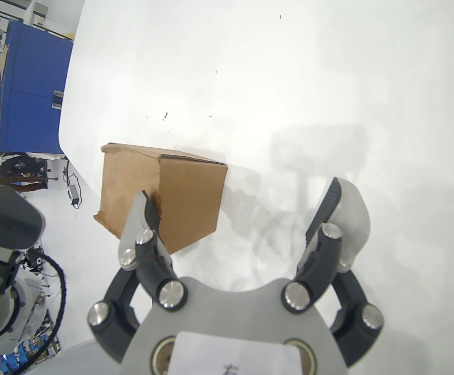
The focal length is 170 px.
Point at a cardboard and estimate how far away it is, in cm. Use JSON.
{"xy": [185, 185], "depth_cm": 12.8}
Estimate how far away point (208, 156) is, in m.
0.188
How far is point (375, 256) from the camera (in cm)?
11.9
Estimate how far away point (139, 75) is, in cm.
24.8
